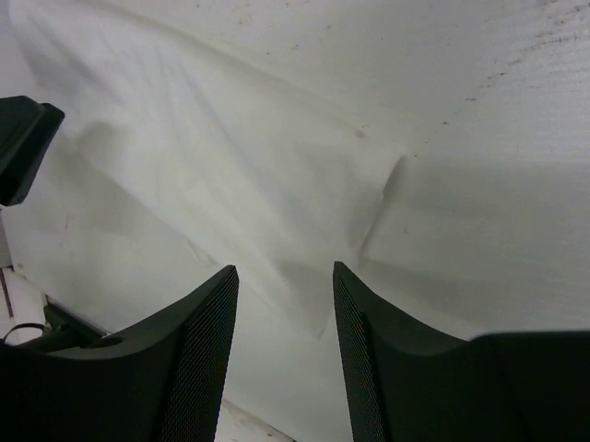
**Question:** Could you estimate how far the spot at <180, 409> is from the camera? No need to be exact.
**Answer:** 0.08 meters

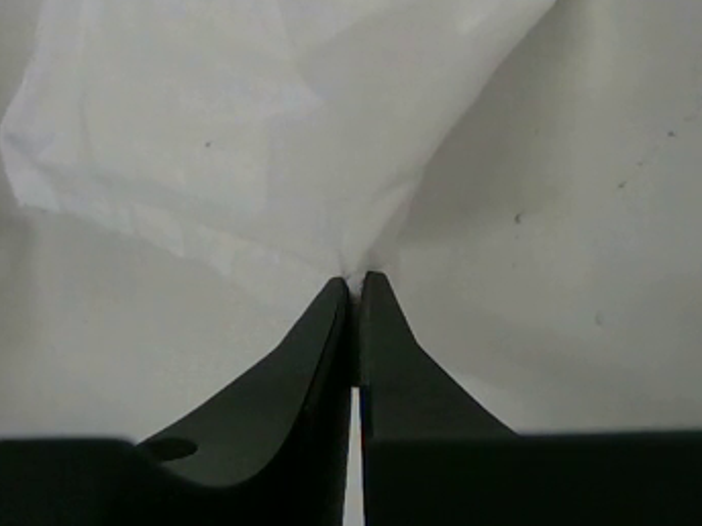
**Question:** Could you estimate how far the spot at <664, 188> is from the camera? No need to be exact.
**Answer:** 0.18 meters

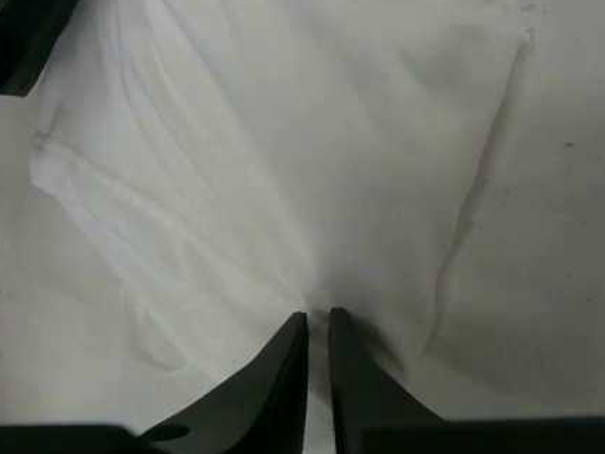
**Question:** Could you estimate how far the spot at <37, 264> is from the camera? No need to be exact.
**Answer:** 0.29 meters

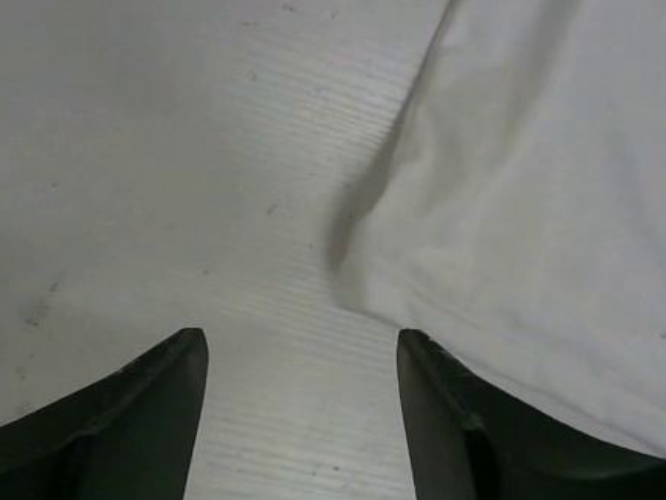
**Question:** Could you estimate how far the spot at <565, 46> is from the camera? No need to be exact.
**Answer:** 0.23 meters

